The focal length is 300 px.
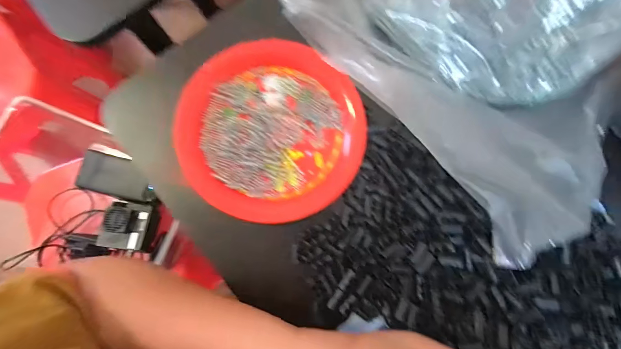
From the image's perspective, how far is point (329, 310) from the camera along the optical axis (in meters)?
0.253

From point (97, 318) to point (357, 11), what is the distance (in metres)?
0.318

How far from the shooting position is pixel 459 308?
23.7cm

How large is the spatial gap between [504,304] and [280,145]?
0.741 ft

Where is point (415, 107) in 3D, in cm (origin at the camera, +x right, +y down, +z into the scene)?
(8.0, -5.1, 23.0)

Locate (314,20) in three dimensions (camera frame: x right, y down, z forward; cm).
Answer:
(0.4, -13.0, 25.4)

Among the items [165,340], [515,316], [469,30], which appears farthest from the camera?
[469,30]

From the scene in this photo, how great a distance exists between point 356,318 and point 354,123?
0.561ft

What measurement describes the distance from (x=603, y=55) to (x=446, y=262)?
0.217 meters

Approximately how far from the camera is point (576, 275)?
0.794 ft

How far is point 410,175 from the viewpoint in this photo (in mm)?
265

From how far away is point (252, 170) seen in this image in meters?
0.275

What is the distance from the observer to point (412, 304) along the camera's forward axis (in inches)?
9.52

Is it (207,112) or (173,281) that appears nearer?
(173,281)

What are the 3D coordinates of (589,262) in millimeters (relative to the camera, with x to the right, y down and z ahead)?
(224, 71, 242)

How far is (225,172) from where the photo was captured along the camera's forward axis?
272 millimetres

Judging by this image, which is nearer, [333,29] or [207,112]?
[333,29]

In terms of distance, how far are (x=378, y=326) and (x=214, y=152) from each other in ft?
0.679

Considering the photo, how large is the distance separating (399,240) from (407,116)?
103 millimetres

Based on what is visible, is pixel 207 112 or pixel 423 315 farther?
pixel 207 112

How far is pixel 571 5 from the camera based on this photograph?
24.1 cm

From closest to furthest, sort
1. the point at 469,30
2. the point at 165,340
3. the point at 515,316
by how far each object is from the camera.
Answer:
the point at 165,340
the point at 515,316
the point at 469,30

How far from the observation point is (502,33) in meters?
0.270
